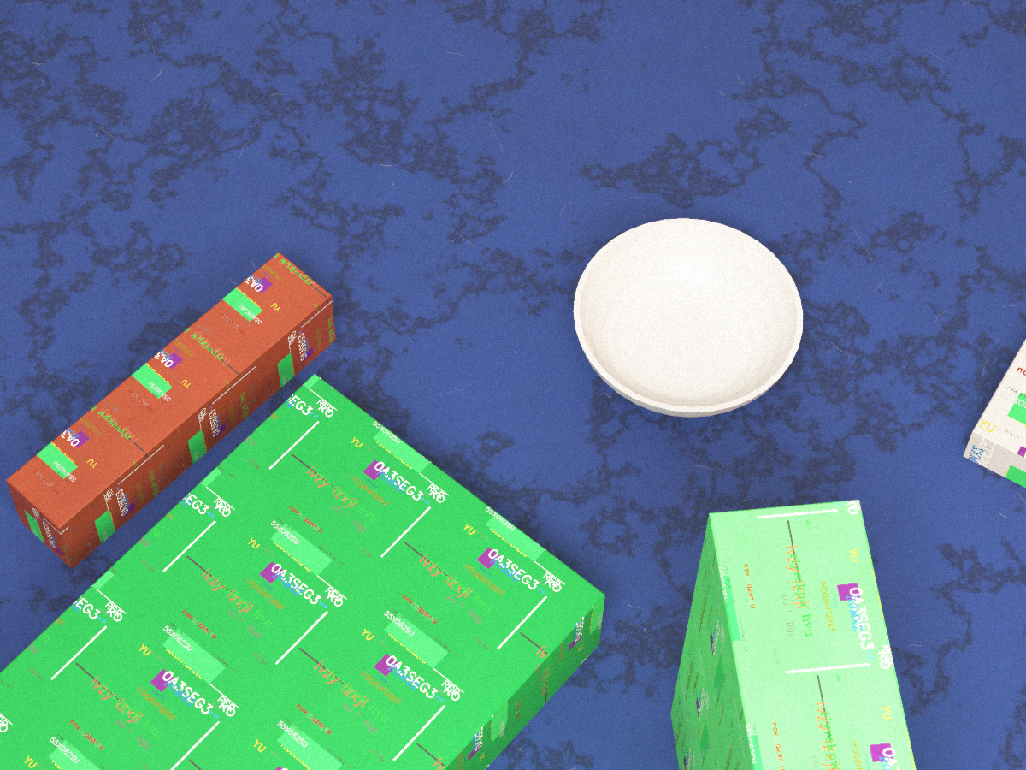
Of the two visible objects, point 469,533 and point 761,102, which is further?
point 761,102

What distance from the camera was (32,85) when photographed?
50.82 inches

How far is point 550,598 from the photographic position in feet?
3.52

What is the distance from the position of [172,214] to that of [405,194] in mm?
126

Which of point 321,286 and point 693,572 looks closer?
point 693,572

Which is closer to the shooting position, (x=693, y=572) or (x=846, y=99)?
(x=693, y=572)

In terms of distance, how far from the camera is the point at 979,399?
119.7 cm

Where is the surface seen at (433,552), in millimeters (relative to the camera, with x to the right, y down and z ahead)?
(-37, 78, 1083)

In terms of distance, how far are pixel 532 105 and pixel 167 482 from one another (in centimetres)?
30.4

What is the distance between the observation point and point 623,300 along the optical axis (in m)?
1.22

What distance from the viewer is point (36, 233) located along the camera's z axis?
1.24m

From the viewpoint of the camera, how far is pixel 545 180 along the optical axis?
126.4 cm

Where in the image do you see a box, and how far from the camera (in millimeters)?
(173, 410), 1134 millimeters

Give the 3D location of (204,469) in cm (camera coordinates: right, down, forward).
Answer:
(-15.5, 4.2, 116.8)

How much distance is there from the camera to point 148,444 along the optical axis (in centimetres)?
112.4

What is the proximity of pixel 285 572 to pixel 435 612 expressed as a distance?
0.238ft

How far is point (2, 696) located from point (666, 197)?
0.45 m

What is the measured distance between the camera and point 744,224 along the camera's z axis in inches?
49.25
